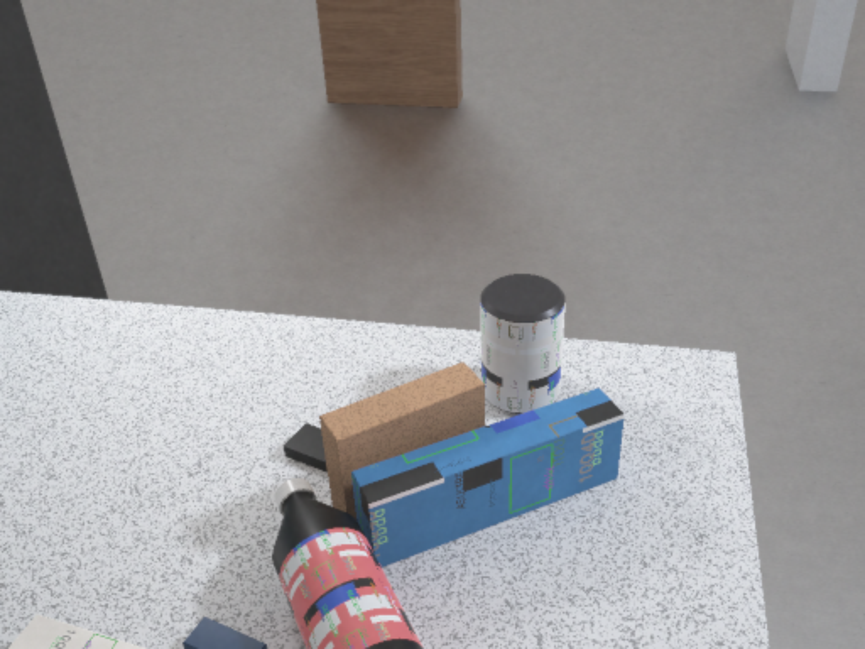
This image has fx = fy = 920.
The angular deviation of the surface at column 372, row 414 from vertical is 90 deg.
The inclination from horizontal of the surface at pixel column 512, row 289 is 0 deg.
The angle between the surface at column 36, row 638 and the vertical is 90 deg.
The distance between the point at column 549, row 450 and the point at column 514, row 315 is 5 inches.
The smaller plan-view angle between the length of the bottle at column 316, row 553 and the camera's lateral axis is 65 deg.
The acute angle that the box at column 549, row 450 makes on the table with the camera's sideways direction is 24 deg.
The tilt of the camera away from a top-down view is 54 deg.
